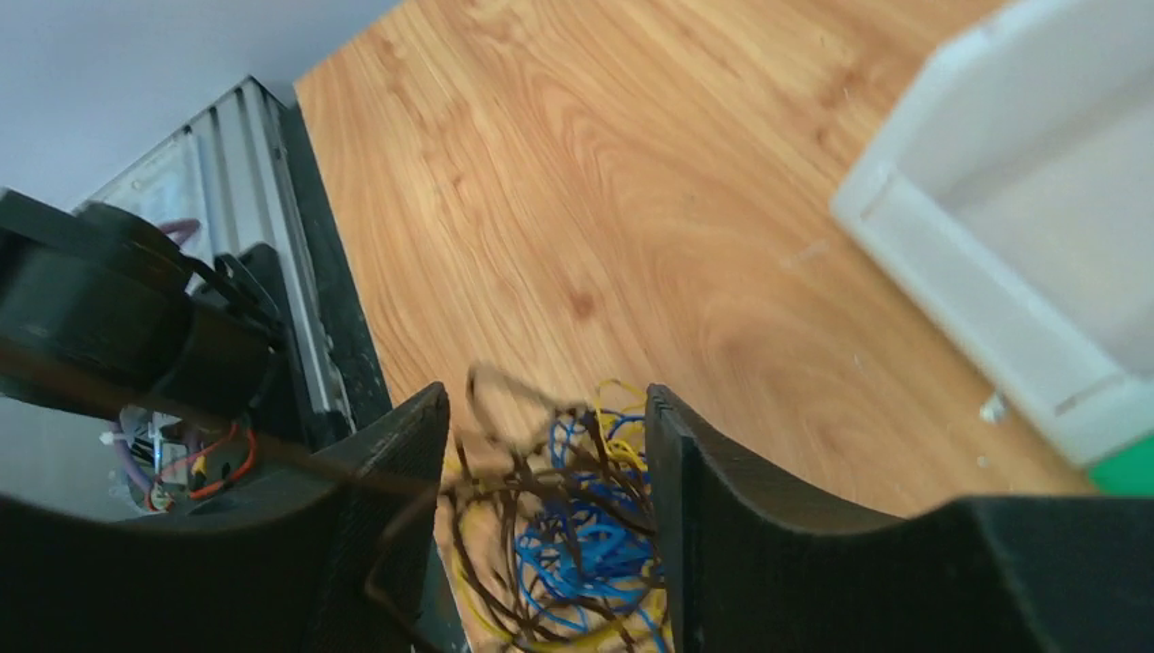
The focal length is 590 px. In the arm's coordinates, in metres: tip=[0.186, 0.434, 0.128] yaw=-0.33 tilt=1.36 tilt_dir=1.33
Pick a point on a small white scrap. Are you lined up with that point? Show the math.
Small white scrap: pixel (995, 408)
Spot straight below the gripper: (654, 488)
Gap right in the picture ≈ 0.128 m
Gap up in the picture ≈ 0.019 m
Picture right, in the arm's axes = (cos(yaw), sin(yaw)) = (cos(-0.33), sin(-0.33)) = (0.946, -0.324)
Picture up, in the arm's axes = (-sin(yaw), cos(yaw)) = (0.324, 0.946)
Move = gap right * picture right + gap up * picture up = 0.128 * (0.946, -0.324) + 0.019 * (0.324, 0.946) = (0.127, -0.023) m
Goal = tip + move = (0.186, 0.434) + (0.127, -0.023) = (0.313, 0.411) m
Length of the move = sqrt(0.127^2 + (-0.023)^2) = 0.129 m
Lined up (within 0.02 m)? 0.129 >= 0.02, so no
